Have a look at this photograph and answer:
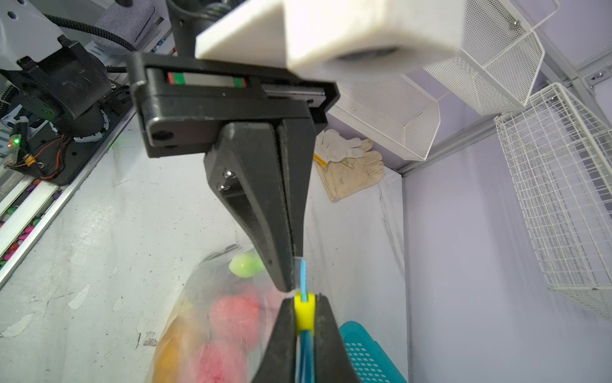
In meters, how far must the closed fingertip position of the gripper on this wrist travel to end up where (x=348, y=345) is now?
0.366

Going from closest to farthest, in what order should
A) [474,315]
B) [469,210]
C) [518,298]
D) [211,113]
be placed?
1. [211,113]
2. [518,298]
3. [474,315]
4. [469,210]

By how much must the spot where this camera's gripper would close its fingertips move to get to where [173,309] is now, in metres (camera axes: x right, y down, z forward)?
(-0.200, 0.132, 0.242)

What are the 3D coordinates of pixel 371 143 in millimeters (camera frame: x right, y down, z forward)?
(223, -124, 689)

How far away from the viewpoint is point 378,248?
1.857 feet

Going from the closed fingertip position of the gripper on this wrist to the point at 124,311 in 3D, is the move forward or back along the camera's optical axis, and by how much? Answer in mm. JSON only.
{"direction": "forward", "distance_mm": 218}

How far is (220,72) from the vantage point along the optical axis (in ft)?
0.302

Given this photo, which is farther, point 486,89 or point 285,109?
point 486,89

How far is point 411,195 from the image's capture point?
2.278 ft

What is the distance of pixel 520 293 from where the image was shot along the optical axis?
39.1 centimetres

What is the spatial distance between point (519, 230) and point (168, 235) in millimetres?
664

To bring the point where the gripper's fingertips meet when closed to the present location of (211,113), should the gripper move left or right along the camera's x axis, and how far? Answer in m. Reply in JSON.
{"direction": "left", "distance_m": 0.035}

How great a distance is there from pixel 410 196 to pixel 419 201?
1.65 inches

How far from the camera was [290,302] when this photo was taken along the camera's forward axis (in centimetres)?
8.7

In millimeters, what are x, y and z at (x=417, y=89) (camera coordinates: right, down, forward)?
(262, -202, 487)

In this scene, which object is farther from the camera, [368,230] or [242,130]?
[368,230]

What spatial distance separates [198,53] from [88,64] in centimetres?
31.8

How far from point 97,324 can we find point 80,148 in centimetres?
25.3

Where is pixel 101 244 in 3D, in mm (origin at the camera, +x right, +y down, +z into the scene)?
(-306, 85, 327)

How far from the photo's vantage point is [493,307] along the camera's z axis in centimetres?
41.6

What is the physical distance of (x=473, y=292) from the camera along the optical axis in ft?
1.486

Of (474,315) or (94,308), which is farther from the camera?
(474,315)

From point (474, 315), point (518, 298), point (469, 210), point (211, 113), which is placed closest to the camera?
point (211, 113)

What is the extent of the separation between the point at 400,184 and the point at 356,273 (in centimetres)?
33.1

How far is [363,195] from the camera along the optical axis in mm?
608

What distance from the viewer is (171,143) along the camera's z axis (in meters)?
0.092

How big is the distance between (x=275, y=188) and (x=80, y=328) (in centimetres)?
38.6
